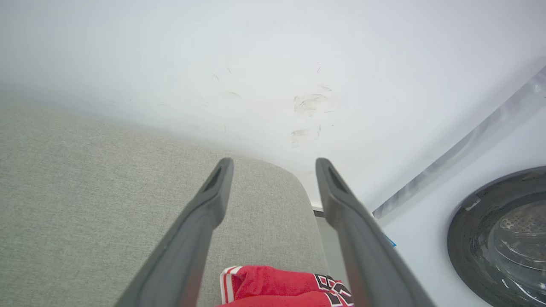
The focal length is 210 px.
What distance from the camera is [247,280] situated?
0.755 ft

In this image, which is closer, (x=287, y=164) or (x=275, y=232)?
(x=275, y=232)

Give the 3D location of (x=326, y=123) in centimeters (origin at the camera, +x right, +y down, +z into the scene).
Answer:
(15.0, -8.0, 57.4)

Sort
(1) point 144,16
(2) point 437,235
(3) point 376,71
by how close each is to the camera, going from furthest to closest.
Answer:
(2) point 437,235 → (3) point 376,71 → (1) point 144,16

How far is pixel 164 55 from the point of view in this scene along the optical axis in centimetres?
43.6

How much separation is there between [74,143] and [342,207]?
0.41 metres

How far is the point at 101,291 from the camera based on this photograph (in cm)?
20.2

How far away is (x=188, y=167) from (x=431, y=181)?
28.32 inches

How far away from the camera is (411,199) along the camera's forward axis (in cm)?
68.7

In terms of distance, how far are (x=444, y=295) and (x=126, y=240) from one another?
910mm

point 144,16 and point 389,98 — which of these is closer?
point 144,16

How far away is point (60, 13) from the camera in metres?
0.37

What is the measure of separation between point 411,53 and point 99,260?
65.3 cm

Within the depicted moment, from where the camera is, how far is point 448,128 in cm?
60.1

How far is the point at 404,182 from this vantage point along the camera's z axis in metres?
0.76

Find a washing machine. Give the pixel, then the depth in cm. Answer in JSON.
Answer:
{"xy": [499, 238], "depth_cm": 50.0}

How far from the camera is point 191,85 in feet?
1.58

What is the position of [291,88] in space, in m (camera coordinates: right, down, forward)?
(0.047, -0.155, 0.502)
